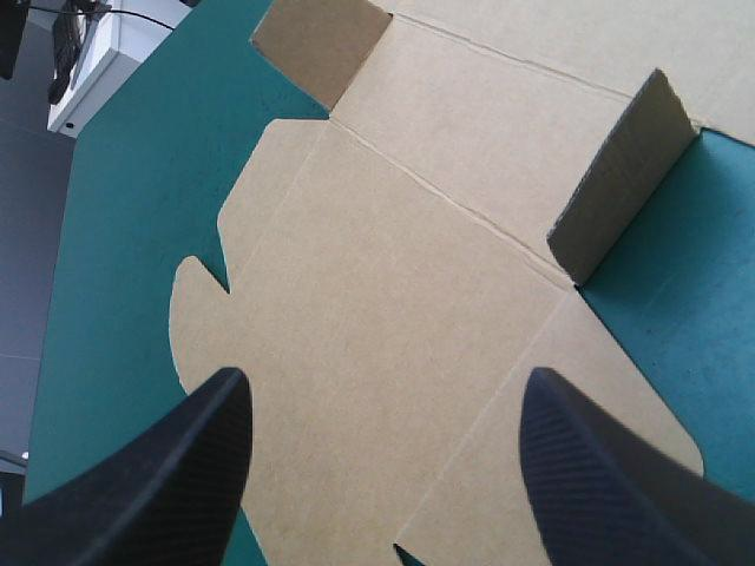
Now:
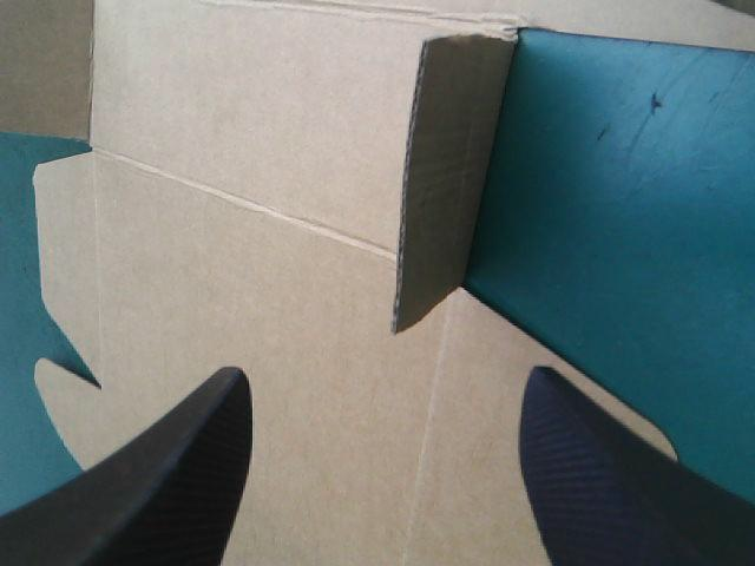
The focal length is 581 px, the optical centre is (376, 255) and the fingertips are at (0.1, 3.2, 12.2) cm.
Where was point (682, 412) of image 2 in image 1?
[720, 435]
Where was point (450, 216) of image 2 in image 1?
[604, 216]
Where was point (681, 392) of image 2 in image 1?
[726, 420]
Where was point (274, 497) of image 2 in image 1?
[331, 418]
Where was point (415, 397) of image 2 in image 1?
[498, 366]
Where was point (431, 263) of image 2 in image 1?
[575, 237]
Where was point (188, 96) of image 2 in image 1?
[424, 104]
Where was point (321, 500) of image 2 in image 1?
[373, 431]
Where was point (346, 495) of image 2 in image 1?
[397, 432]
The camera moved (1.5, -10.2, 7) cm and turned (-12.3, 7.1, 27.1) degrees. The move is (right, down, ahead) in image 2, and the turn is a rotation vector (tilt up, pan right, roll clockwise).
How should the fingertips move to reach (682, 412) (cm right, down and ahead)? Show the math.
In image 1: (720, 435)
Lens distortion: small
Corrected for the turn = (720, 435) rotated by (12.3, -7.1, -27.1) degrees = (639, 158)
Parallax in y = 158 - 412 = -254 px
Pixels from centre = 158 - 255 = -97 px
Depth = (focal length * move down - pixels from centre * move ahead) / parallax = (581 * (-10.2) - (-97) * 7) / (-254) = (-5926.2 - (-679)) / (-254) = -5247.2 / (-254) = 20.7 cm
Right of the camera = (x - centre x) * depth / focal length = (682 - 376) * 20.7 / 581 = 10.9 cm
Down from the camera = (y - centre y) * depth / focal length = (412 - 255) * 20.7 / 581 = 5.6 cm
From the fingertips = (right, down, depth) - fingertips = (10.9, 5.6, 20.7) - (0.1, 3.2, 12.2) = (10.8, 2.4, 8.5) cm
Between the fingers? no
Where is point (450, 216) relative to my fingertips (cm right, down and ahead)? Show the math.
In image 1: (604, 216)
Lens distortion: small
Corrected for the turn = (604, 216) rotated by (12.3, -7.1, -27.1) degrees = (465, 9)
Parallax in y = 9 - 216 = -207 px
Pixels from centre = 9 - 255 = -246 px
Depth = (focal length * move down - pixels from centre * move ahead) / parallax = (581 * (-10.2) - (-246) * 7) / (-207) = (-5926.2 - (-1722)) / (-207) = -4204.2 / (-207) = 20.3 cm
Right of the camera = (x - centre x) * depth / focal length = (450 - 376) * 20.3 / 581 = 2.6 cm
Down from the camera = (y - centre y) * depth / focal length = (216 - 255) * 20.3 / 581 = -1.4 cm
From the fingertips = (right, down, depth) - fingertips = (2.6, -1.4, 20.3) - (0.1, 3.2, 12.2) = (2.5, -4.6, 8.1) cm
Between the fingers? no
